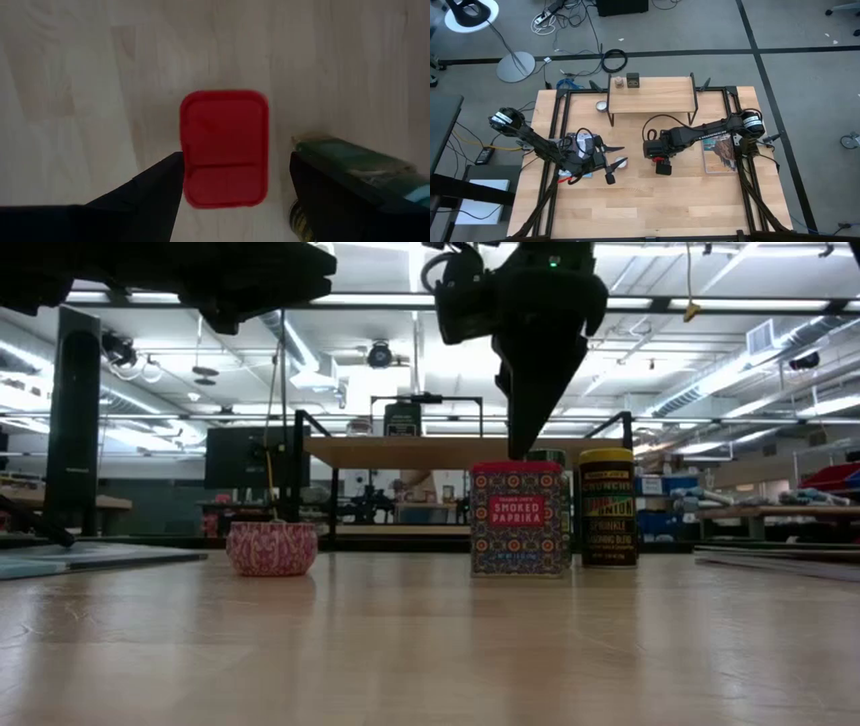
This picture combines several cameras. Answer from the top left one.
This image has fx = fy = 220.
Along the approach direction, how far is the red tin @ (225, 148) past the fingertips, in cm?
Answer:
0.7
